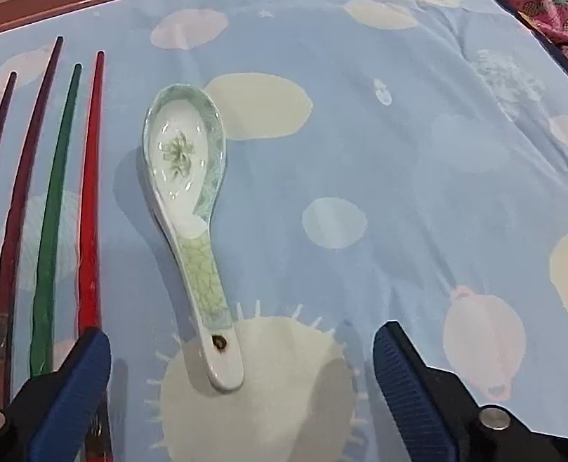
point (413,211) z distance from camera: 16.7cm
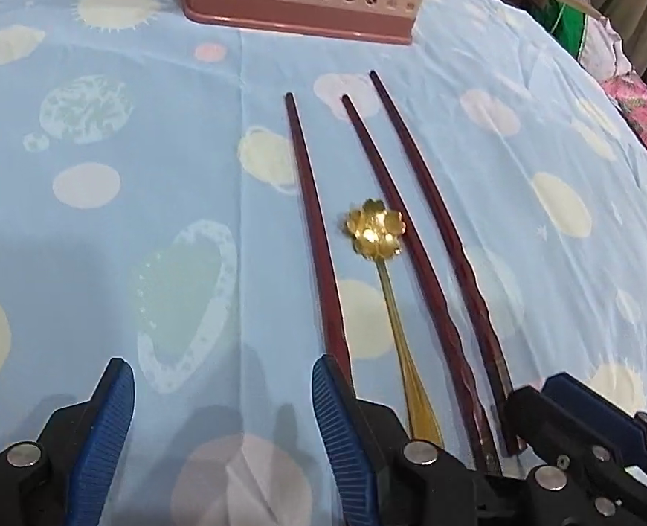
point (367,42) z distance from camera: 32.1cm
